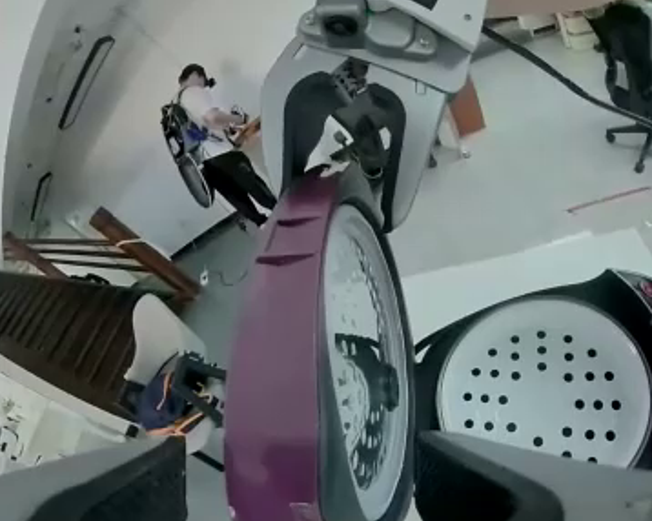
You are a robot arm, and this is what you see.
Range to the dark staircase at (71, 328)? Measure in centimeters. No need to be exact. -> 230 cm from the camera.
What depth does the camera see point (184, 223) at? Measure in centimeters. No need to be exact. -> The depth is 349 cm.
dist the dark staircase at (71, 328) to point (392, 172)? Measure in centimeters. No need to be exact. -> I get 369 cm.
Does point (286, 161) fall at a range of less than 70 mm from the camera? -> No.
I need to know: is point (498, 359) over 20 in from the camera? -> No.
